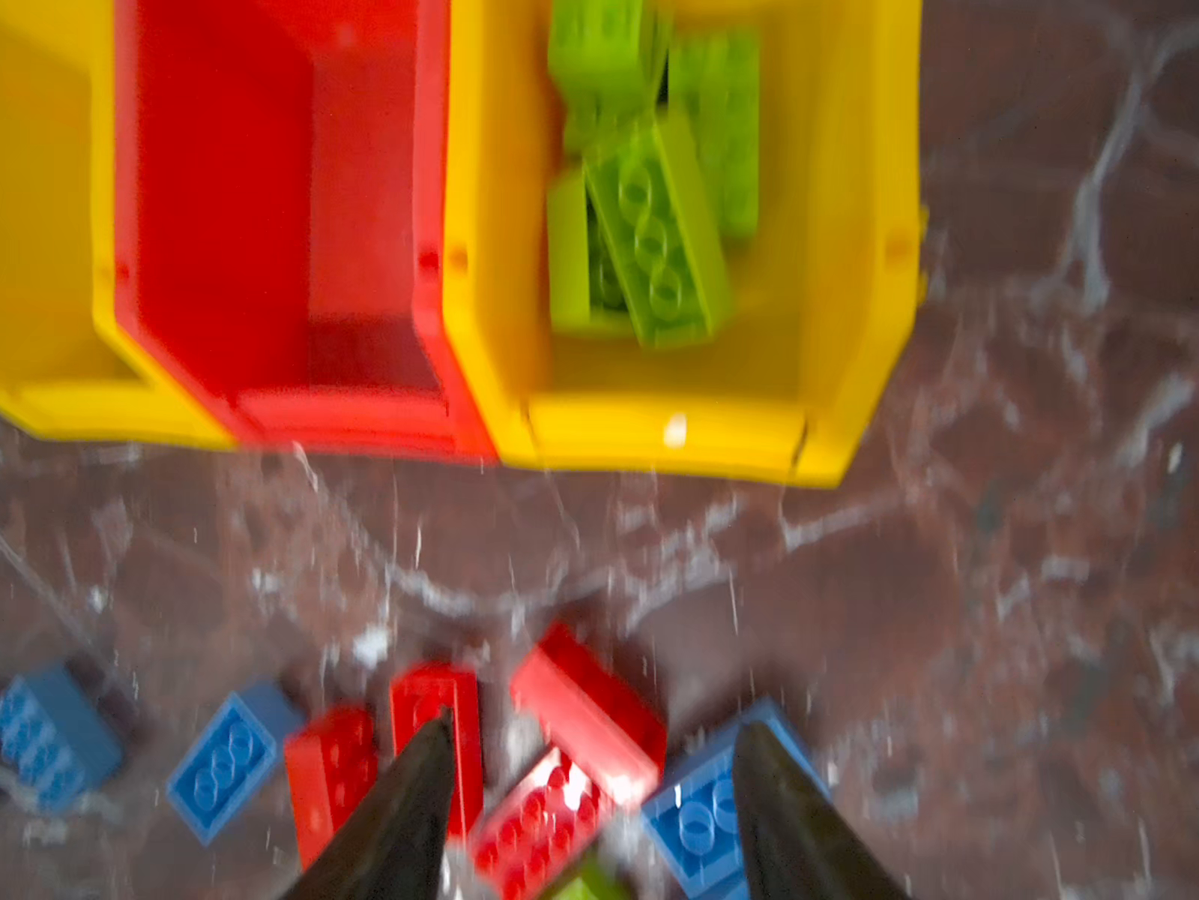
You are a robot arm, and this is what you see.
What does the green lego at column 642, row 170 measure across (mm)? approximately 37 millimetres
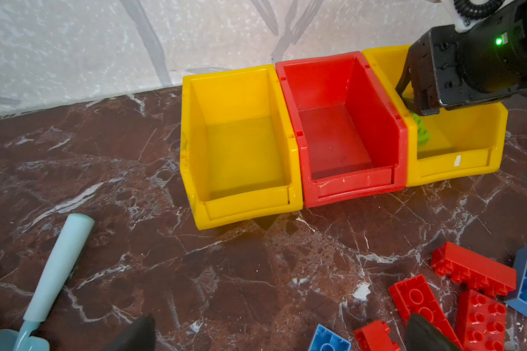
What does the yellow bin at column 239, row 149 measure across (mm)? approximately 120 millimetres
